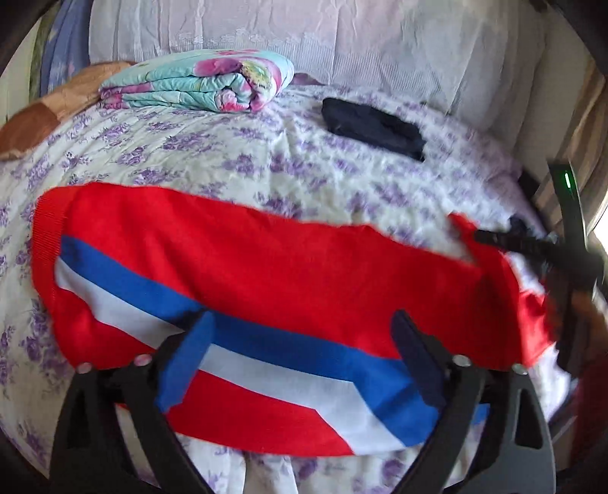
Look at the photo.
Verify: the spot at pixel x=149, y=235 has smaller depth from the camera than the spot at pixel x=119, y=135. yes
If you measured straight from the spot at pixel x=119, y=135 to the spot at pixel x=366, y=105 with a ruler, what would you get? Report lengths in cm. 58.6 cm
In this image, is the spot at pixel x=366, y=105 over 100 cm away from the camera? no
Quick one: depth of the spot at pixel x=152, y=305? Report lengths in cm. It's roughly 9.7 cm from the lens.
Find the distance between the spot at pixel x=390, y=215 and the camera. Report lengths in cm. Somewhere near 27.6 cm.
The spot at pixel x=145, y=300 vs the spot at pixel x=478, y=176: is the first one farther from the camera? no
